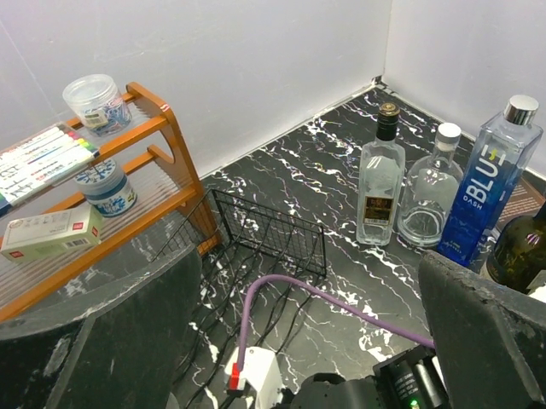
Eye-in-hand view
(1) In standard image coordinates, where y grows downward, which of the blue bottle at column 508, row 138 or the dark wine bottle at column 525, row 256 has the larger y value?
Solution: The dark wine bottle.
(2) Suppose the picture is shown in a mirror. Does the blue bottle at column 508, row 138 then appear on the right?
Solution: No.
